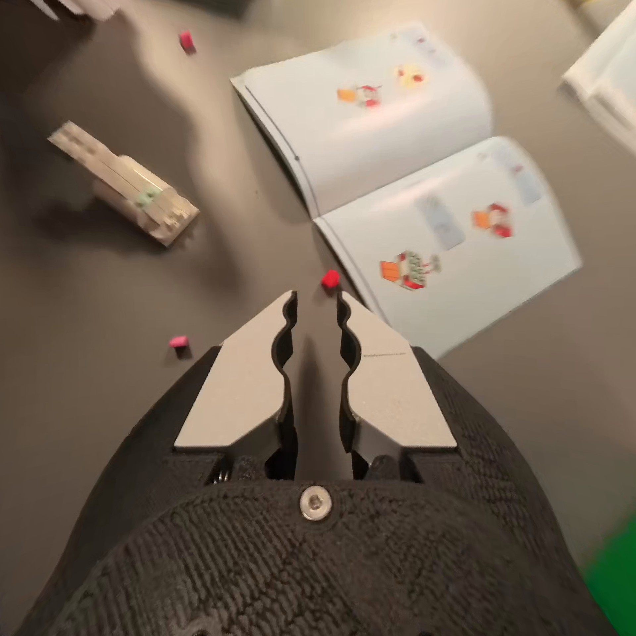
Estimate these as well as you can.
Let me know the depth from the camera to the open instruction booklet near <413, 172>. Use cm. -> About 20.1 centimetres
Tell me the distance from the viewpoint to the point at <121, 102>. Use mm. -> About 183 millimetres
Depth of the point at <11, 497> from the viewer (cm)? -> About 13.8 centimetres
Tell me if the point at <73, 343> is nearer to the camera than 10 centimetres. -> No
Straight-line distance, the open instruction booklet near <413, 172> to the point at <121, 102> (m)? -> About 0.211 metres
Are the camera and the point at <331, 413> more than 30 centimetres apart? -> No
